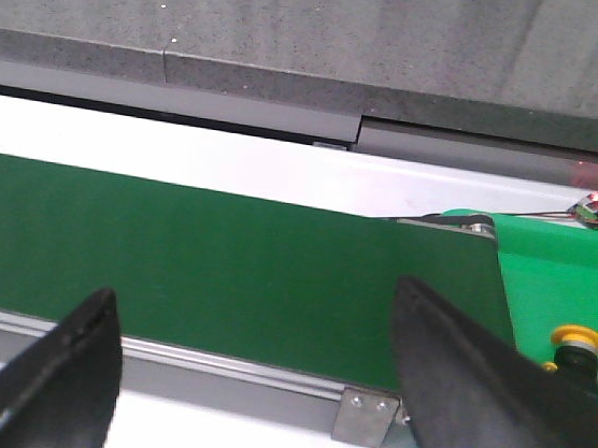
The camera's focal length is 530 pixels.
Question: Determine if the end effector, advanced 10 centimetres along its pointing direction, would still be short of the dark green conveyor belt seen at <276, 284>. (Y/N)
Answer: Y

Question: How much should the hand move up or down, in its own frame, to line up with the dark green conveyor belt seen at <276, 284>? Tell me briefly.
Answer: You'd move 13.4 centimetres down.

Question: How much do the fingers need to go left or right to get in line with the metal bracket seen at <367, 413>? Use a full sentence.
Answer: I need to move sideways to line up with the metal bracket seen at <367, 413>, and the move is 6.9 centimetres right.

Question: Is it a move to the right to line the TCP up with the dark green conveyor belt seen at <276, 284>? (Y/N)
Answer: Y

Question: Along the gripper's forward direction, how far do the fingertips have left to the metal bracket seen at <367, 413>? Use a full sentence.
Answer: The metal bracket seen at <367, 413> lies ahead of the gripper tips, along the gripper axis, by 16.5 centimetres.

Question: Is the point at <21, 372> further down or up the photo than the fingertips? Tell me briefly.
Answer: The point at <21, 372> is further down in the photo.

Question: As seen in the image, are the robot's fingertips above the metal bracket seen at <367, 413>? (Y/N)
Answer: Y.

